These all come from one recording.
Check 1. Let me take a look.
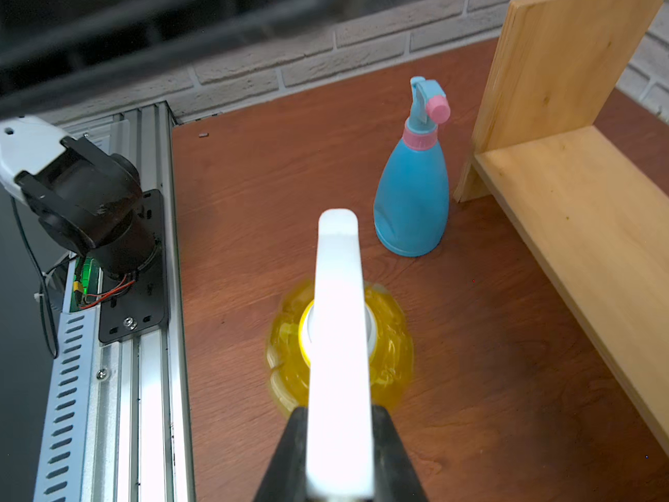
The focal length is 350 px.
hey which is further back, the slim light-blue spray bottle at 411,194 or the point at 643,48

point at 643,48

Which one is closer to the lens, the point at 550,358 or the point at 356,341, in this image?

point at 356,341

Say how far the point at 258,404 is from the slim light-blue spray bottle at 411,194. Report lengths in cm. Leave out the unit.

24.0

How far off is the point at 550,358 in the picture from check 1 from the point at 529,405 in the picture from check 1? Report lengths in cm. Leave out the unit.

5.1

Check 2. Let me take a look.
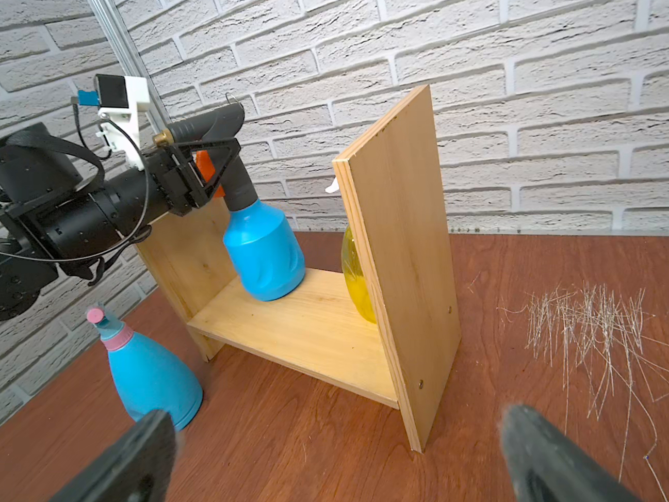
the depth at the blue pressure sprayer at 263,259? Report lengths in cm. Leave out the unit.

46.7

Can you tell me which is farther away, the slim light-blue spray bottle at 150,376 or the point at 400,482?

slim light-blue spray bottle at 150,376

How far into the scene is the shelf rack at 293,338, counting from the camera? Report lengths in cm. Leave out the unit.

44.0

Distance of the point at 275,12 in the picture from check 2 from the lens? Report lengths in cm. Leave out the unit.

60.2

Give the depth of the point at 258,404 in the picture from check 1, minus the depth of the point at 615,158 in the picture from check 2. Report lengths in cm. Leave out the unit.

-14.9

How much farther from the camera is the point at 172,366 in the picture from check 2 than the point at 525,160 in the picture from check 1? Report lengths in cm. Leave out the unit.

9.2

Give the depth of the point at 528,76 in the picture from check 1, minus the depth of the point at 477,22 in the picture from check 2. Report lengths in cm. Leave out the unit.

-16.1

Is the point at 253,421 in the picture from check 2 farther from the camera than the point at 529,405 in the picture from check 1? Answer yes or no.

Yes.

